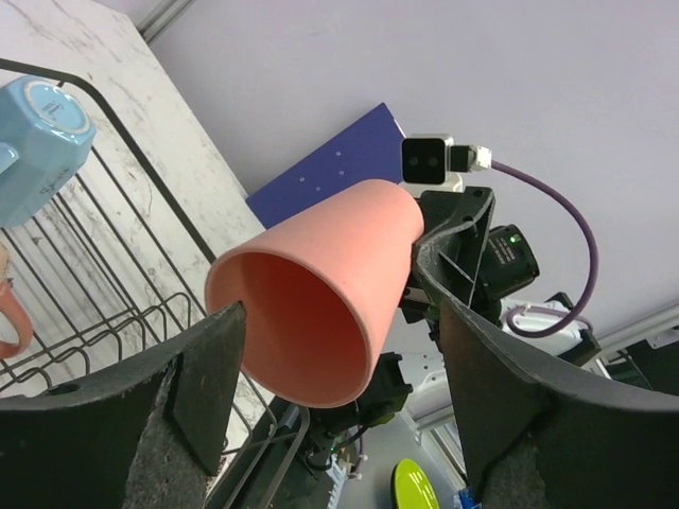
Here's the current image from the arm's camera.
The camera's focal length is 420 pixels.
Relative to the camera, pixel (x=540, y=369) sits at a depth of 0.083 metres.
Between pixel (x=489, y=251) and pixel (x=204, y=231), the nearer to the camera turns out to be pixel (x=489, y=251).
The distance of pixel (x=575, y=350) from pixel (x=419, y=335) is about 0.388 metres.
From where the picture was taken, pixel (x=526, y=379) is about 0.077 metres away.
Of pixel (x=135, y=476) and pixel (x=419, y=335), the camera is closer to pixel (x=135, y=476).
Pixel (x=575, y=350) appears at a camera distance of 0.545 metres.
